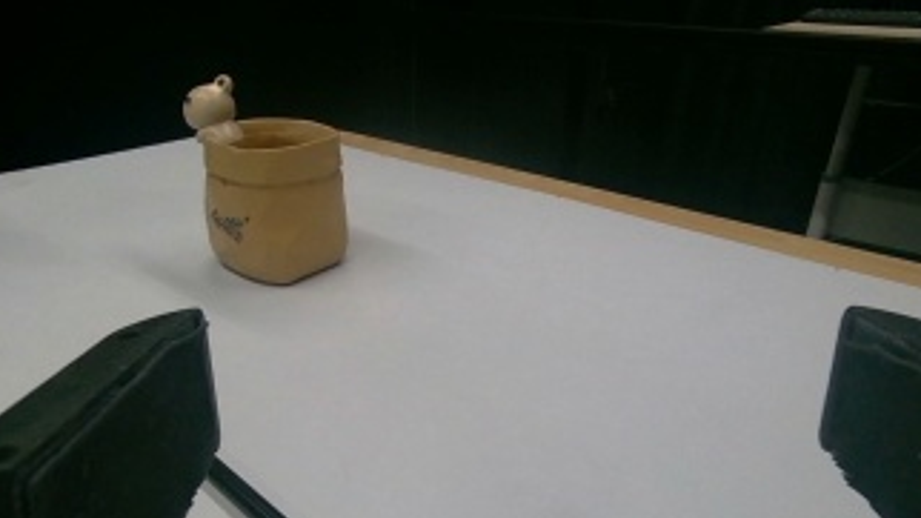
Jaw opening for the little tan pot, in inches?
Answer: 2.9 inches
